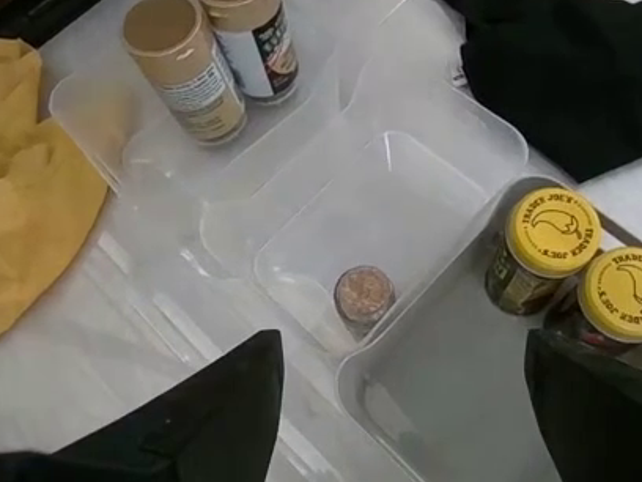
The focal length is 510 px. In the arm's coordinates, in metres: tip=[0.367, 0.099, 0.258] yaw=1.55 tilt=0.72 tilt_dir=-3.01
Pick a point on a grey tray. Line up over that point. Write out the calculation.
Grey tray: at (455, 404)
Going straight down, the gripper lands at: (427, 421)
Error right in the picture ≈ 0.020 m
Error up in the picture ≈ 0.012 m
Picture right, in the arm's axes = (cos(yaw), sin(yaw)) = (cos(1.55), sin(1.55)) = (0.021, 1.000)
Picture up, in the arm's axes = (-sin(yaw), cos(yaw)) = (-1.000, 0.021)
Move = error right × picture right + error up × picture up = 0.020 × (0.021, 1.000) + 0.012 × (-1.000, 0.021) = (-0.012, 0.020) m
Goal = tip + move = (0.367, 0.099) + (-0.012, 0.020) = (0.355, 0.119) m
Length of the move = √((-0.012)² + 0.020²) = 0.023 m
Already lined up (within 0.02 m)? 0.023 ≥ 0.02, so no
